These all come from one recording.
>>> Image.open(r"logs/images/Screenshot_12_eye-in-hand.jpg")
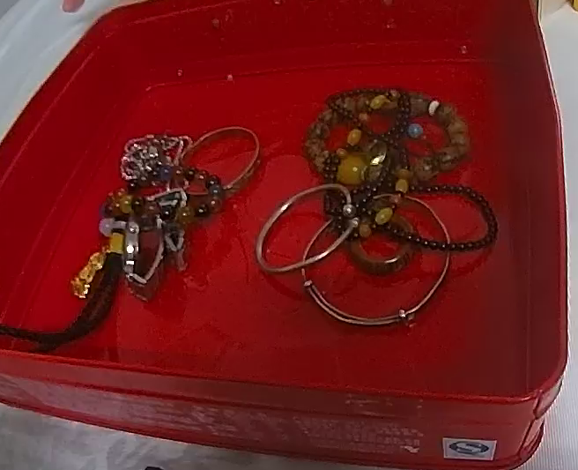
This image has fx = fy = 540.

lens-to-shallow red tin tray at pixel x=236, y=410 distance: 14 cm.
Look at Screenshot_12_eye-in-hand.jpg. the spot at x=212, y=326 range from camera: 22 cm.
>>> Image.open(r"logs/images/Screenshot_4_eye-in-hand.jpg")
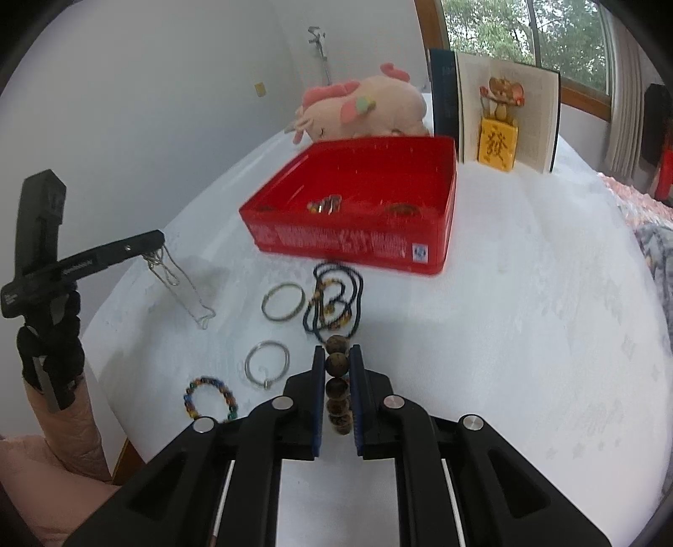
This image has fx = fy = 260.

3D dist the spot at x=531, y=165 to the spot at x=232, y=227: 57 cm.
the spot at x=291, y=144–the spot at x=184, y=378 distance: 67 cm.
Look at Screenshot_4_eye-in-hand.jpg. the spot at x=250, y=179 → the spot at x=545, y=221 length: 59 cm.
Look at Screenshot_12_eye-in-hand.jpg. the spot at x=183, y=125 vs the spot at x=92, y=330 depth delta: 8 cm.
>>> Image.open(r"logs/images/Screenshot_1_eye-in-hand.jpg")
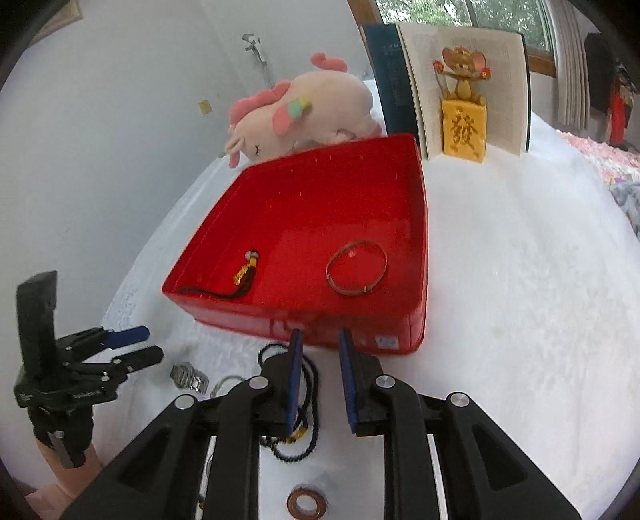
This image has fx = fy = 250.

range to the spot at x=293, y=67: 129 cm.
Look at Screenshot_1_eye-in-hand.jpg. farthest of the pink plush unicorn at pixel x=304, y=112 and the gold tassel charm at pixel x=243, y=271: The pink plush unicorn.
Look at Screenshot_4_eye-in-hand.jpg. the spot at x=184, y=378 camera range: 24 cm.
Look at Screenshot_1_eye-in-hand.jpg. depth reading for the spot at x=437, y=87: 24 cm.
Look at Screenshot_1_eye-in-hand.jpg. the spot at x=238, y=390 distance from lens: 7 cm.
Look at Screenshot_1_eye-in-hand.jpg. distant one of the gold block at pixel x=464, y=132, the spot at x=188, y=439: The gold block at pixel x=464, y=132.
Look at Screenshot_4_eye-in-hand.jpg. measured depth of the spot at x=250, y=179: 55 cm.
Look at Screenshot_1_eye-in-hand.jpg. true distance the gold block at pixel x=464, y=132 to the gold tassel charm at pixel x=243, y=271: 36 cm.
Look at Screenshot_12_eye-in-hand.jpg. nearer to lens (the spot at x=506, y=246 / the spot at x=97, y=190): The spot at x=506, y=246.
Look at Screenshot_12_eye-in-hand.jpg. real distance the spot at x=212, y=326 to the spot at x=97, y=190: 13 cm.
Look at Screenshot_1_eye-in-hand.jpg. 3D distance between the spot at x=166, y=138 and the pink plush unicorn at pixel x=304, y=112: 114 cm.
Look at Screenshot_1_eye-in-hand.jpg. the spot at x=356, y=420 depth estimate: 7 cm.
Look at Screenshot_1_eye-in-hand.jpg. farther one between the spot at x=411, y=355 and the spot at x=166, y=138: The spot at x=166, y=138.
